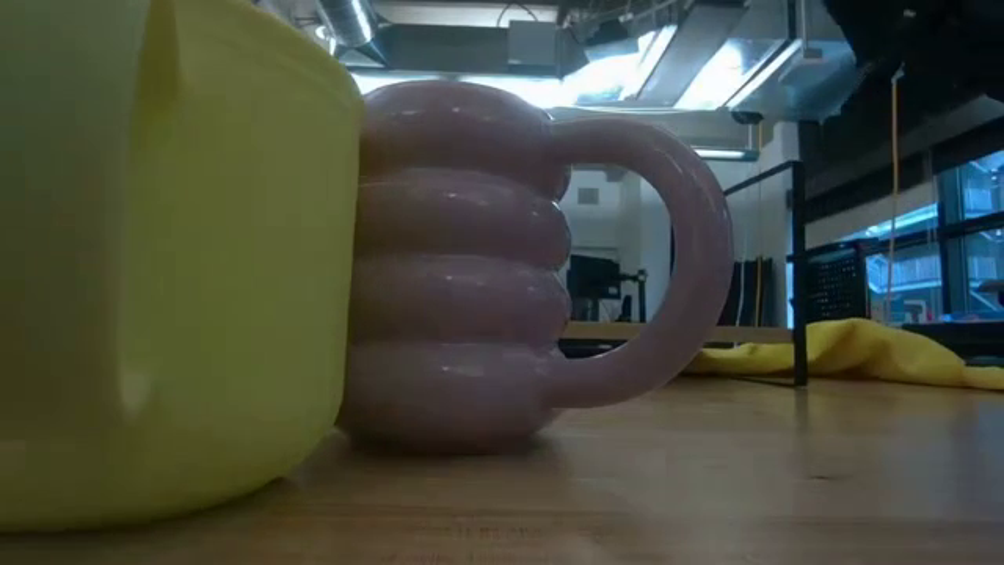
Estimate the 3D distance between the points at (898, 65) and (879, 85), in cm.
1.9
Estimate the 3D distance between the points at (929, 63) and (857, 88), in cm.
5.7
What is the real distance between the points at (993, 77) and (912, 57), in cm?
5.5
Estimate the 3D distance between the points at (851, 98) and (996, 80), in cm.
10.0
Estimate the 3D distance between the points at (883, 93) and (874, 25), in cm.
5.9
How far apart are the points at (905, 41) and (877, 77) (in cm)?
4.5
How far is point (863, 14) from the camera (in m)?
0.427
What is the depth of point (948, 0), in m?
0.382
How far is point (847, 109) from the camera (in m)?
0.476
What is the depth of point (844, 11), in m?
0.427
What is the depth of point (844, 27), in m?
0.433
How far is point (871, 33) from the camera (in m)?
0.422
